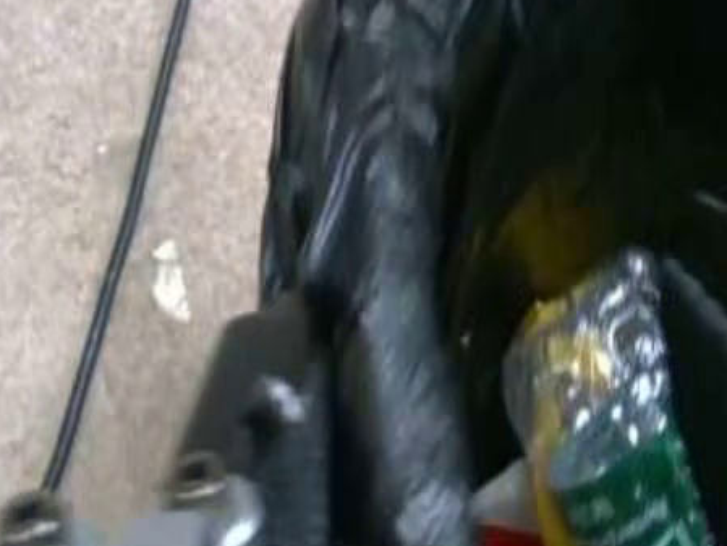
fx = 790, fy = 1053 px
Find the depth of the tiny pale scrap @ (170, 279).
38.9 cm
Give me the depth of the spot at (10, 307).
36.8 cm
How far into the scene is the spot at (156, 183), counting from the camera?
40.2 cm
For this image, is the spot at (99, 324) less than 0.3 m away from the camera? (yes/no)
no
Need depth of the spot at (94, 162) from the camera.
39.8 cm
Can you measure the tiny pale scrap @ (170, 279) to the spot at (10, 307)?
7.0 cm
